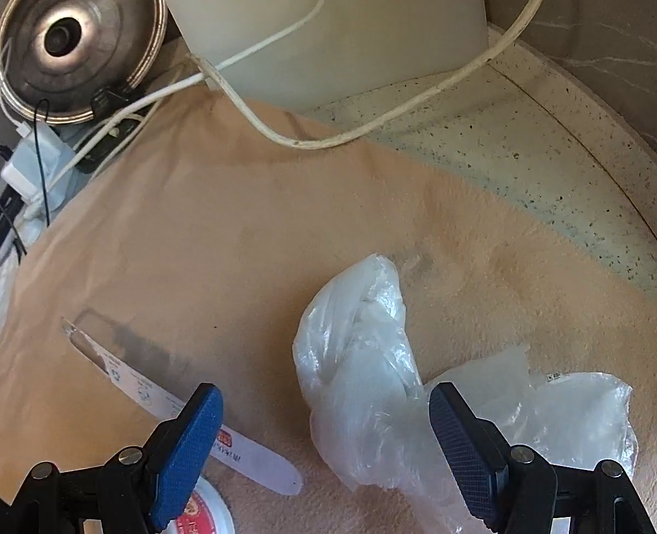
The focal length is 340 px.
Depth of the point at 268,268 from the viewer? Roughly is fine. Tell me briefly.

The point at 268,268 is at a depth of 8 inches.

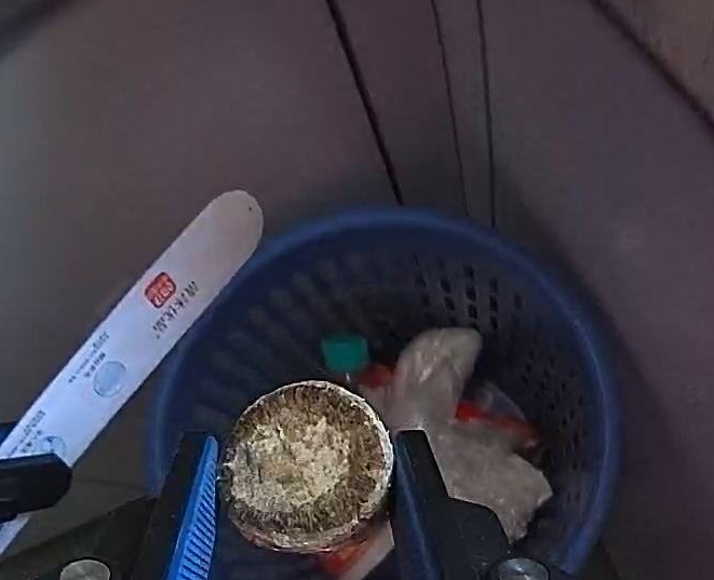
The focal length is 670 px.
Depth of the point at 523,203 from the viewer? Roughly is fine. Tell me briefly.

The point at 523,203 is at a depth of 15 inches.

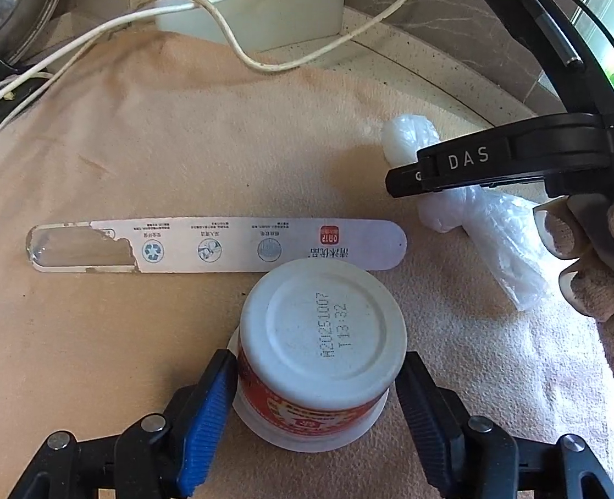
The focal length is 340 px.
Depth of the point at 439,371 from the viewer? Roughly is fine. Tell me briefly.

The point at 439,371 is at a depth of 6 inches.

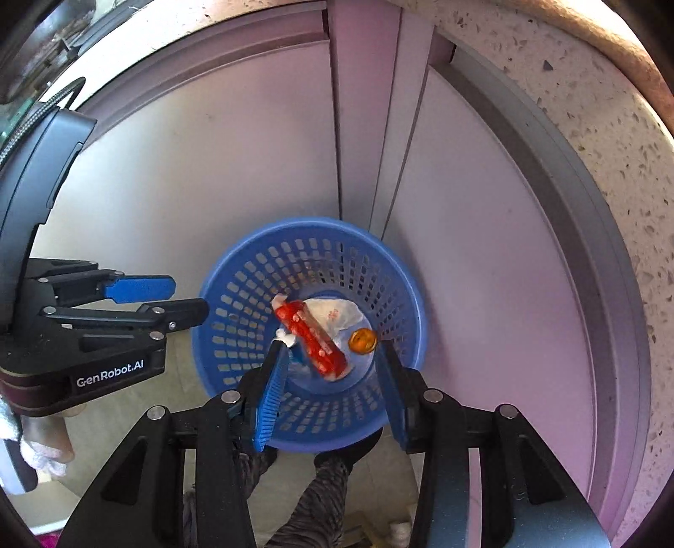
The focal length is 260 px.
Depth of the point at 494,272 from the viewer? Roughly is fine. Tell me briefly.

The point at 494,272 is at a depth of 5 inches.

